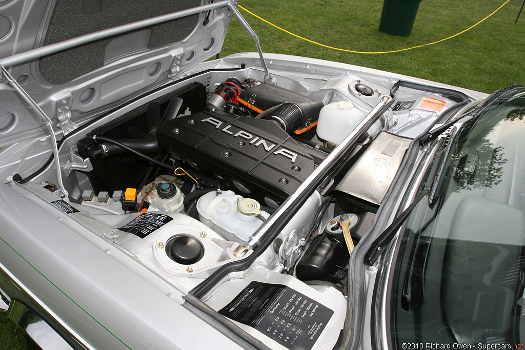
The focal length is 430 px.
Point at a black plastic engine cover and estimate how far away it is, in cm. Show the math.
Pixel: (240, 149)
Edges: (161, 125), (311, 171)
Size in pixels = √((311 − 161)² + (171 − 125)²) = 157 px
Real size ≈ 54.7 cm
Depth = focal length × real size ÷ size in pixels = 430 × 54.7 ÷ 157 = 149.8 cm
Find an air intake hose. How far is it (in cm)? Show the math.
Pixel: (287, 116)
Edges: (267, 114), (302, 119)
Size in pixels = √((302 − 267)² + (119 − 114)²) = 35 px
Real size ≈ 13.8 cm
Depth = focal length × real size ÷ size in pixels = 430 × 13.8 ÷ 35 = 169.5 cm
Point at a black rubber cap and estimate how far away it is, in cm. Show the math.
Pixel: (184, 249)
Edges: (167, 246), (203, 253)
Size in pixels = √((203 − 167)² + (253 − 246)²) = 37 px
Real size ≈ 10.2 cm
Depth = focal length × real size ÷ size in pixels = 430 × 10.2 ÷ 37 = 118.5 cm
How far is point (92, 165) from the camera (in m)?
1.527
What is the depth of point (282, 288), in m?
1.122
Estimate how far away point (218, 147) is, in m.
1.472
